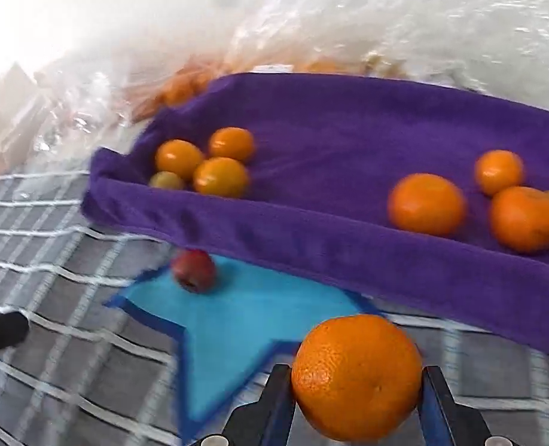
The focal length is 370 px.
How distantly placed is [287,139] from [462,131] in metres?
0.146

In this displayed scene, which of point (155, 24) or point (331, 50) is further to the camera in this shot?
point (155, 24)

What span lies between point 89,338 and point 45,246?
0.127m

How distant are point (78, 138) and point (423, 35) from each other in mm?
391

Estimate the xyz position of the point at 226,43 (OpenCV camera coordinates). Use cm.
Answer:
(-7.0, -22.6, 42.5)

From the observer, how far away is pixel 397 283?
0.159 metres

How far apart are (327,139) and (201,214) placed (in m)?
0.137

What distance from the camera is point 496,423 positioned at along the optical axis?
10.9 centimetres

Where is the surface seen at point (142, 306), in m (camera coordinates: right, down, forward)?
(-0.076, 0.043, 0.195)

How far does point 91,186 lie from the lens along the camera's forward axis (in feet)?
0.815

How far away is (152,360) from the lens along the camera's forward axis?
16.6cm

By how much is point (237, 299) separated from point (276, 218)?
4.7cm

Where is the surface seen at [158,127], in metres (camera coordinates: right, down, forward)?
(-0.099, -0.081, 0.290)

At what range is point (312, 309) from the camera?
174 mm

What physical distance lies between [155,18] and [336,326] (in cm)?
56.1

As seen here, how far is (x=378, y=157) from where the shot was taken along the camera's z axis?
0.858 feet

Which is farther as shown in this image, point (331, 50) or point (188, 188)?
point (331, 50)

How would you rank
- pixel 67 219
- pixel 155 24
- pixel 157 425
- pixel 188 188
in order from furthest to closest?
pixel 155 24 → pixel 67 219 → pixel 188 188 → pixel 157 425

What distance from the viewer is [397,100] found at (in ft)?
0.994

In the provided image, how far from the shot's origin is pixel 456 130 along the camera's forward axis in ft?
0.915

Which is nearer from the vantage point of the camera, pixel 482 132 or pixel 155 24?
pixel 482 132

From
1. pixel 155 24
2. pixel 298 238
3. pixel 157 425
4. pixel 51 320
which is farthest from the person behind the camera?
pixel 155 24

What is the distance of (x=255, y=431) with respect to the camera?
0.078 meters
